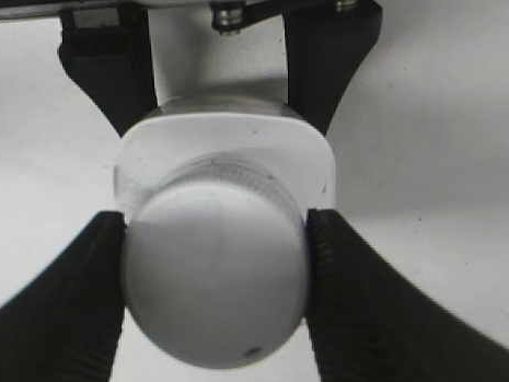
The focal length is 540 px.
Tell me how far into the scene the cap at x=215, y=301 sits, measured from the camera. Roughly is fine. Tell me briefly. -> From the lens, the cap at x=215, y=301 is about 0.10 m away.
